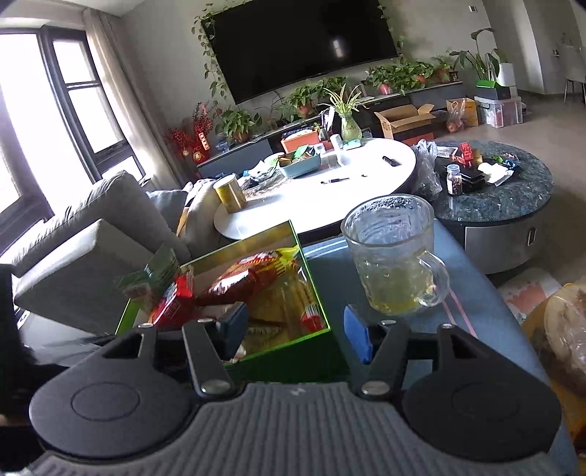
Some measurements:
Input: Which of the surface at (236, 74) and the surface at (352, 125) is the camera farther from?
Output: The surface at (236, 74).
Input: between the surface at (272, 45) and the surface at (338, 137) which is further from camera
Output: The surface at (272, 45).
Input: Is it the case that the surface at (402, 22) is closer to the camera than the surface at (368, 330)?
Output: Nope.
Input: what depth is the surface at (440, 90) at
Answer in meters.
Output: 1.98 meters.
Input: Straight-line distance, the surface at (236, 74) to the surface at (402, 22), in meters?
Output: 1.68 meters.
